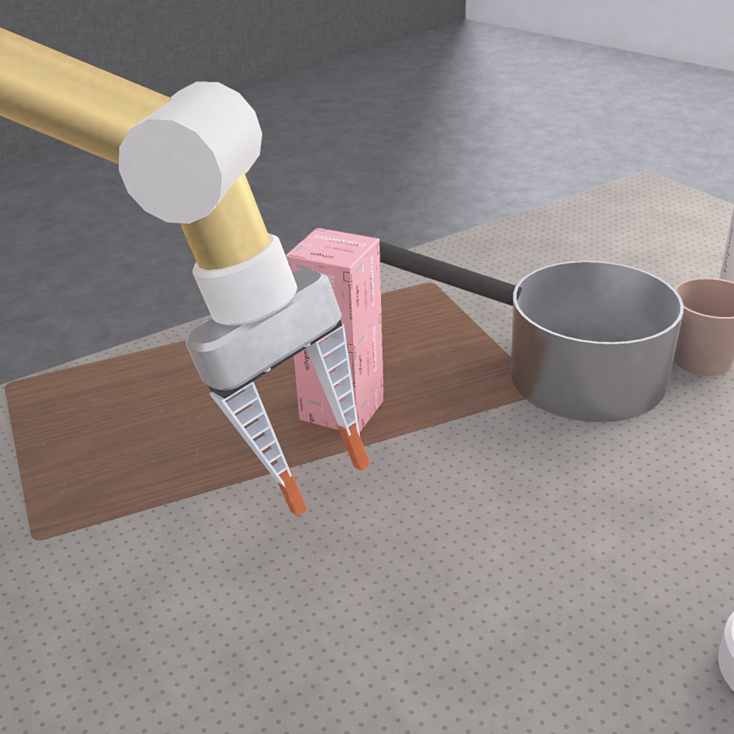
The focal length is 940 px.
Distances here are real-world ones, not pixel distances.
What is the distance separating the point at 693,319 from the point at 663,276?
23.7 cm

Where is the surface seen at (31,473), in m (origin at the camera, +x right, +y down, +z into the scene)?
(-0.325, 0.103, 0.907)

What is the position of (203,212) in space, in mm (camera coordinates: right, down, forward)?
(-98, -93, 564)

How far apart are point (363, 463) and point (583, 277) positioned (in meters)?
0.440

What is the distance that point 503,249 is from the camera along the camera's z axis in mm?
1267

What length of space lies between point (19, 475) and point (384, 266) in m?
0.544

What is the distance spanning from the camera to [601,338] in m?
1.067

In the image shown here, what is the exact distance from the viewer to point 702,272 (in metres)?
1.197

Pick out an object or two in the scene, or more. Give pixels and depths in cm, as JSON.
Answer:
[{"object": "pot", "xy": [580, 314], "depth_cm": 106.2}]

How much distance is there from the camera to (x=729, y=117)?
3.434 m

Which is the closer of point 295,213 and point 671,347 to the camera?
point 671,347

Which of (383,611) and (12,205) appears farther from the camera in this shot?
(12,205)

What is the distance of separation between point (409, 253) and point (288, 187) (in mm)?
2086

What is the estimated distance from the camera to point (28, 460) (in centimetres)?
92.3

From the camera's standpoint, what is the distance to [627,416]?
3.099 feet

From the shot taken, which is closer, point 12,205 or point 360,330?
point 360,330

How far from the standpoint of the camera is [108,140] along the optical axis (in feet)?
1.850

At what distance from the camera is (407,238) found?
2.688 meters
